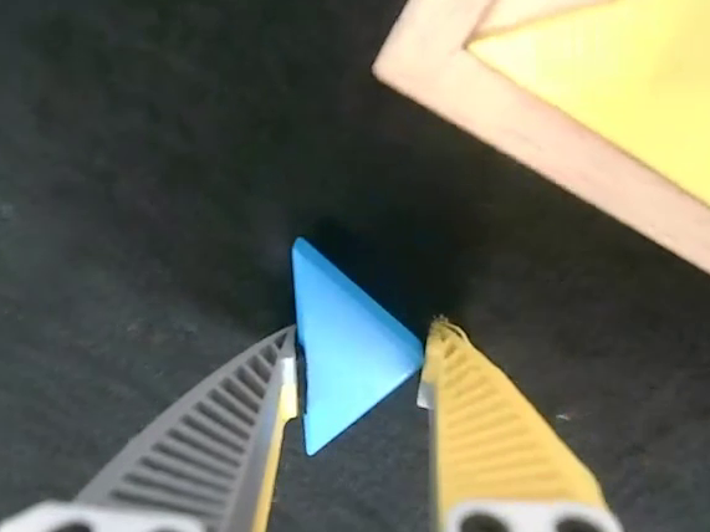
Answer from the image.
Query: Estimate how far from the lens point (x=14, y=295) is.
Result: 4.3 in
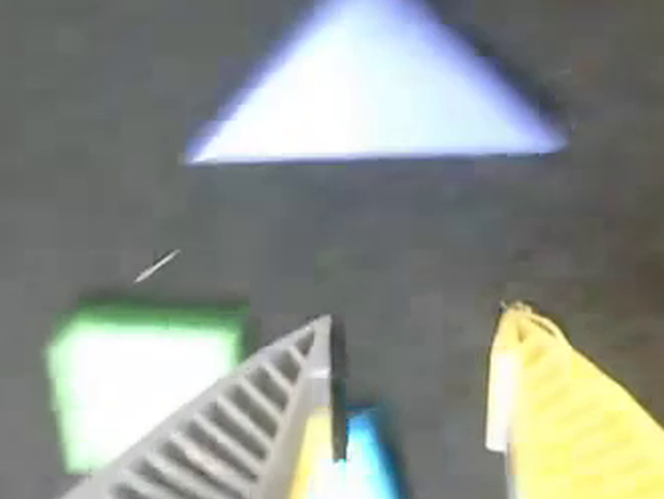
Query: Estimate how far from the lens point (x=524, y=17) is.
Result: 6.2 in
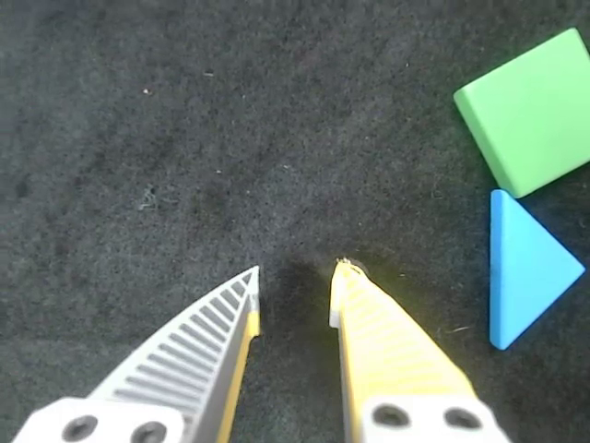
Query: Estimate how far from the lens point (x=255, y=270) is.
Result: 5.0 in
